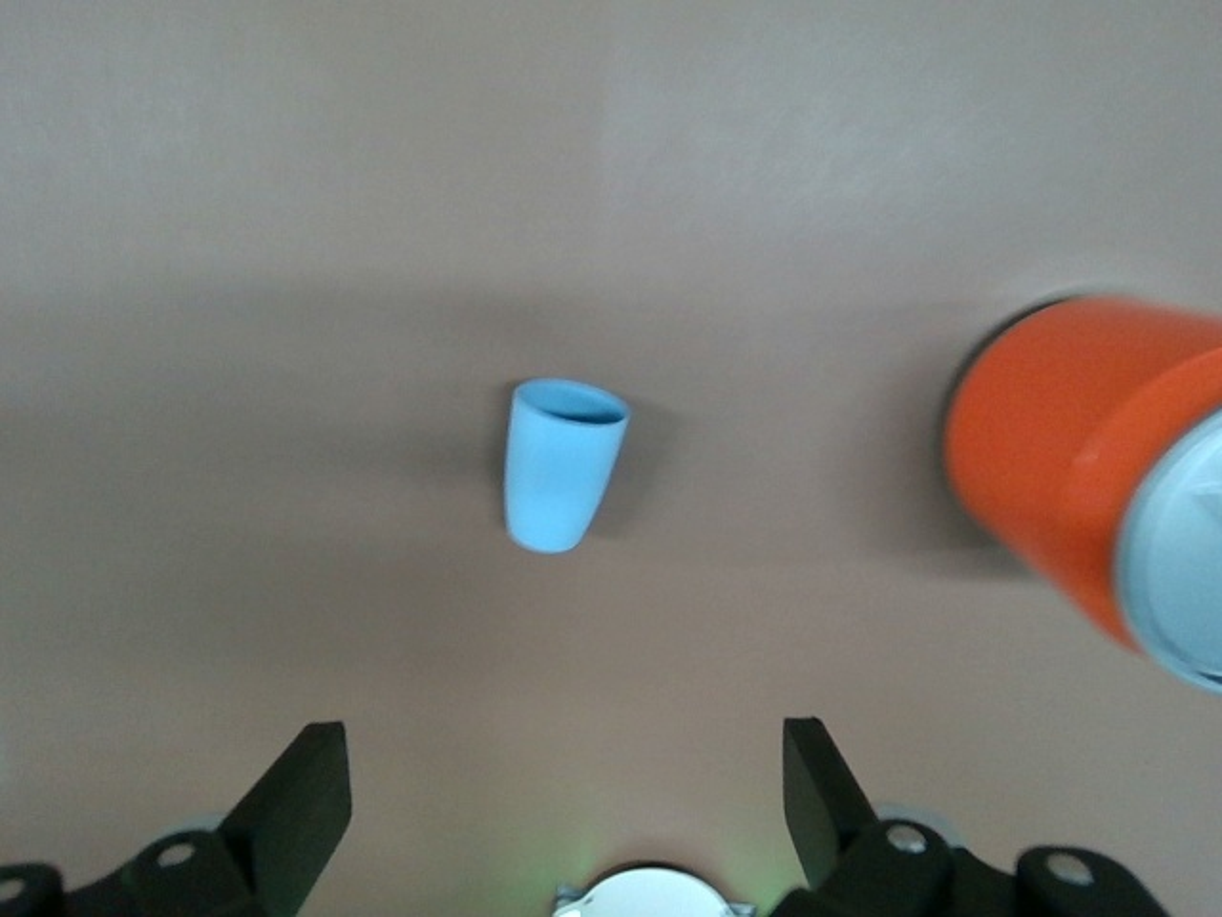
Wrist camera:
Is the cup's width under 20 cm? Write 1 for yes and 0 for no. 1
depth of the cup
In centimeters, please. 49.1 cm
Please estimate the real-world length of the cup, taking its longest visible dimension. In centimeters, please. 12.6 cm
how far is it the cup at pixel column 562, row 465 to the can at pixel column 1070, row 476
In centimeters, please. 29.2 cm
